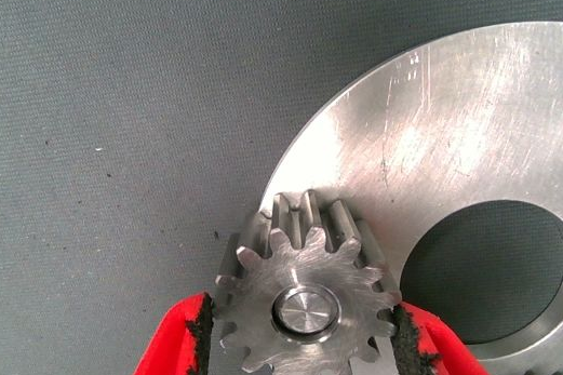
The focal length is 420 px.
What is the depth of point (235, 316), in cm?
9.3
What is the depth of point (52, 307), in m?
0.134
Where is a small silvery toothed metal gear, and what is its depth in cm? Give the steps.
Position in the image: (305, 283)
Edges: (242, 234), (369, 361)
Span in the image = sqrt((369 - 242)^2 + (361 - 234)^2) = 180 px
Physical span ≈ 4.1 cm
Distance from the camera = focal length * physical span / span in the image = 420 * 4.1 / 180 = 9.6 cm
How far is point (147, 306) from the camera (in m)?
0.132
